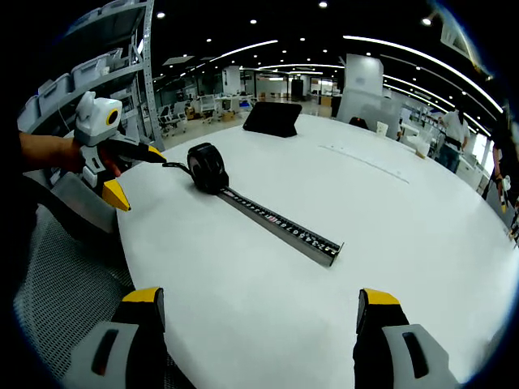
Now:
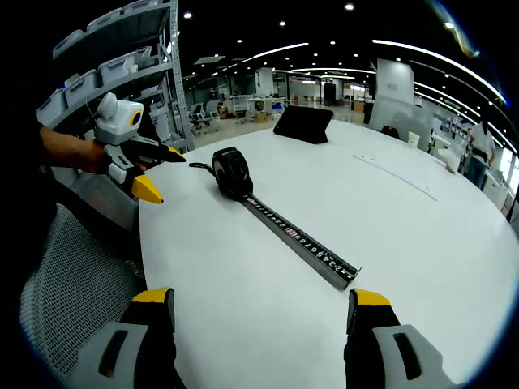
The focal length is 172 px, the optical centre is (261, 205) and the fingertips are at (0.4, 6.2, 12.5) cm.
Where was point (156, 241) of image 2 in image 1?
[138, 241]
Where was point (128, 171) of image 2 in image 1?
[99, 175]
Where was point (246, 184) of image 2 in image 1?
[222, 177]
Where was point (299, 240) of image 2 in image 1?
[280, 225]
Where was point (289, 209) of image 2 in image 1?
[268, 199]
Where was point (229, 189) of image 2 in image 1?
[206, 184]
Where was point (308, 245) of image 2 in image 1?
[289, 229]
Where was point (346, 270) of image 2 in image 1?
[329, 247]
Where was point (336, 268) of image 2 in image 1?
[319, 247]
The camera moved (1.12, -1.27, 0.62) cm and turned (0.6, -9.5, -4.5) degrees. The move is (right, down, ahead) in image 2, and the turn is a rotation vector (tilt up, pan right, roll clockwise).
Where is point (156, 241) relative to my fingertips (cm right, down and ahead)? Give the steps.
Same point in image 1: (138, 241)
Lens distortion: too large to triangulate
Depth: about 23.9 cm
Right of the camera: about -17.0 cm
Down from the camera: about 5.7 cm
Offset = (right, down, depth) - fingertips = (-17.0, 5.7, 23.9) - (0.4, 6.2, 12.5) = (-17.4, -0.5, 11.4) cm
Is that point where the fingertips would close? no
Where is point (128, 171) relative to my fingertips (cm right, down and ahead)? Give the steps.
Same point in image 1: (99, 175)
Lens distortion: too large to triangulate
Depth: about 17.1 cm
Right of the camera: about -17.2 cm
Down from the camera: about -4.5 cm
Offset = (right, down, depth) - fingertips = (-17.2, -4.5, 17.1) - (0.4, 6.2, 12.5) = (-17.6, -10.7, 4.6) cm
Is that point where the fingertips would close? no
